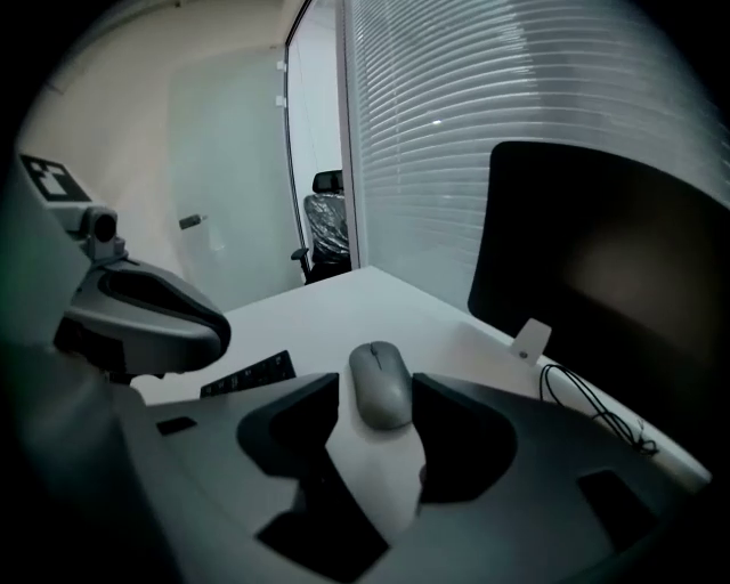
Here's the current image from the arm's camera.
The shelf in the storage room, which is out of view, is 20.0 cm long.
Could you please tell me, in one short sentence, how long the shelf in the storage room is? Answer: The shelf in the storage room is 20.0 cm long.
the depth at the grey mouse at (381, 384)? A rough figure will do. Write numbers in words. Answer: Sixteen centimetres
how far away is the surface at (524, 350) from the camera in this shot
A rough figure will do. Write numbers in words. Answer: Eighteen centimetres
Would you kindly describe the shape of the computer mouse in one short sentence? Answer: The mouse is an elongated oval with rounded ends.
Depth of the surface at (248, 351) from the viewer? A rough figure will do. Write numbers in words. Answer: Twenty-three centimetres
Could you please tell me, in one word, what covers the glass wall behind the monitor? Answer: Blinds
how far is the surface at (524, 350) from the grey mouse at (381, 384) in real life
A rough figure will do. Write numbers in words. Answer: Twenty centimetres
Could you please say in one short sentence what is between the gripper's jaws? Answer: A grey computer mouse is between the gripper's jaws.
